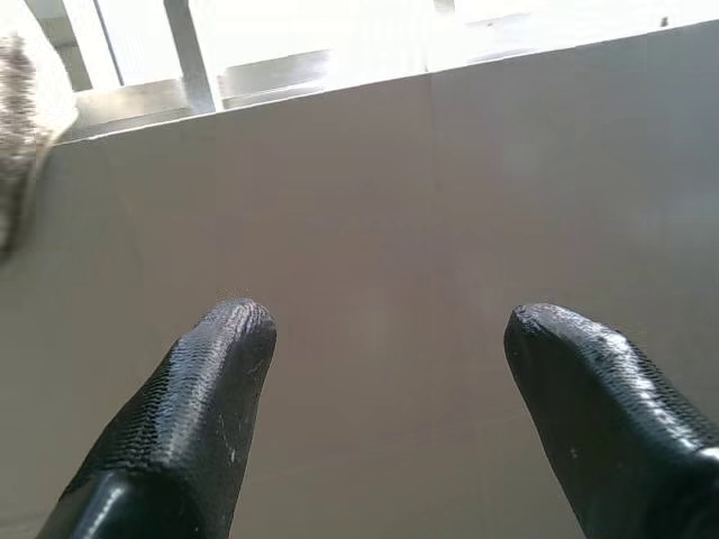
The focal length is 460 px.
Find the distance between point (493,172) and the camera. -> About 0.278 metres.
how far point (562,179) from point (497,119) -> About 0.058 metres.
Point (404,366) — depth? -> About 0.306 metres.
